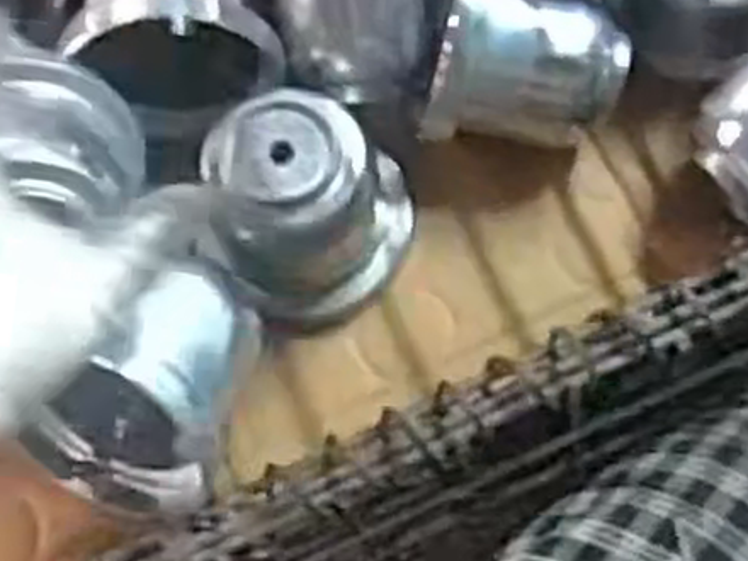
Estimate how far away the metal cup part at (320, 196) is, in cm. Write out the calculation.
Edges: (251, 98), (351, 318)
True size ≈ 10.1 cm
Apparent size = √((351 − 251)² + (318 − 98)²) = 242 px
Focal length ≈ 1280 px
Distance from the camera = focal length × true size / apparent size = 1280 × 10.1 / 242 = 53.4 cm
